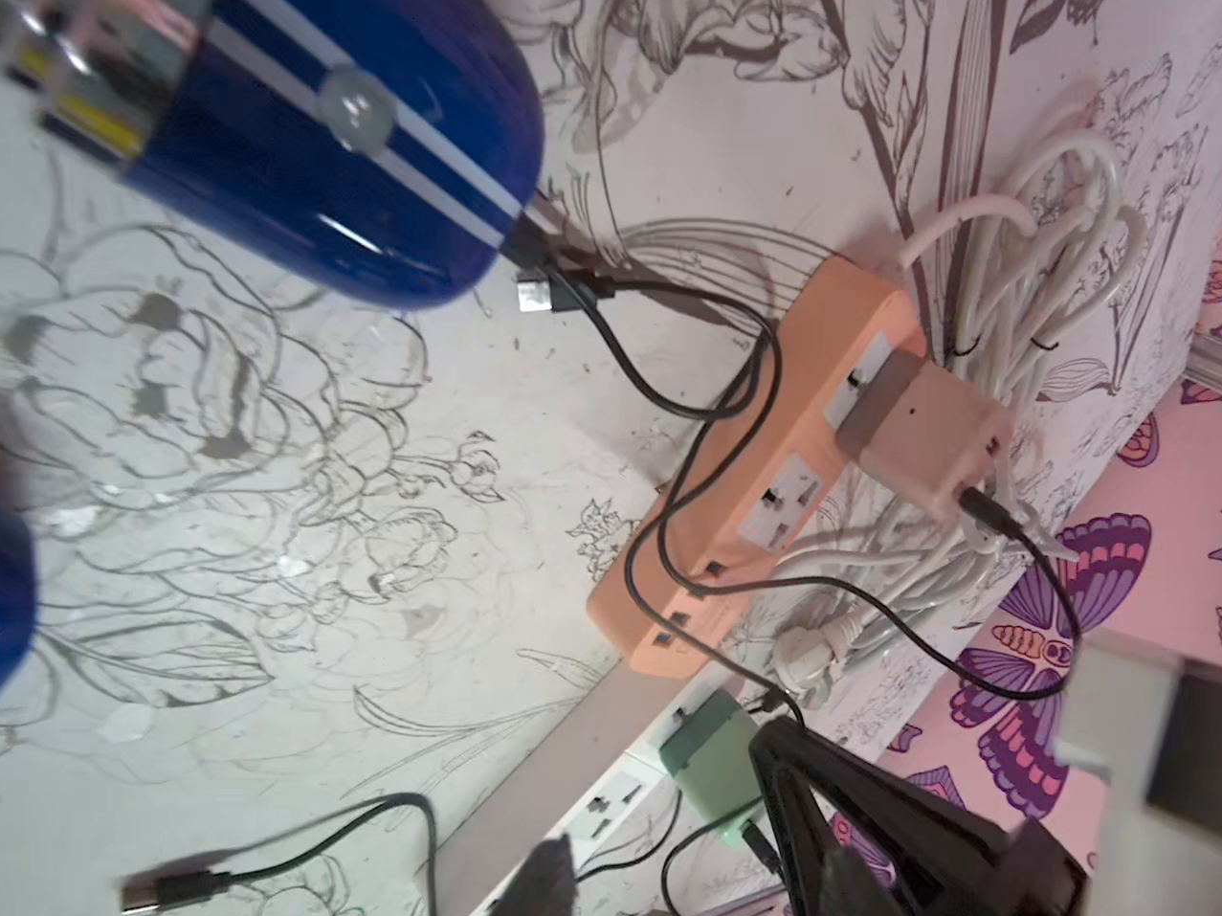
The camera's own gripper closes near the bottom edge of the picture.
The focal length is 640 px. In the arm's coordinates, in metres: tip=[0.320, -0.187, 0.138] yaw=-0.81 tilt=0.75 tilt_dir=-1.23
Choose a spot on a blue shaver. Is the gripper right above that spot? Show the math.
Blue shaver: pixel (330, 122)
Where the gripper would land: (385, 454)
Gap right in the picture ≈ 0.005 m (measured in the arm's xy plane; from this camera angle, the point appears left of the landing spot)
Gap up in the picture ≈ 0.076 m
Picture right, in the arm's axes = (cos(yaw), sin(yaw)) = (cos(-0.81), sin(-0.81)) = (0.689, -0.724)
Picture up, in the arm's axes = (-sin(yaw), cos(yaw)) = (0.724, 0.689)
Move = gap right × picture right + gap up × picture up = 0.005 × (0.689, -0.724) + 0.076 × (0.724, 0.689) = (0.058, 0.049) m
New position = tip + move = (0.320, -0.187) + (0.058, 0.049) = (0.378, -0.138) m
Distance to move = √(0.058² + 0.049²) = 0.076 m
Lined up (within 0.02 m)? 0.076 ≥ 0.02, so no
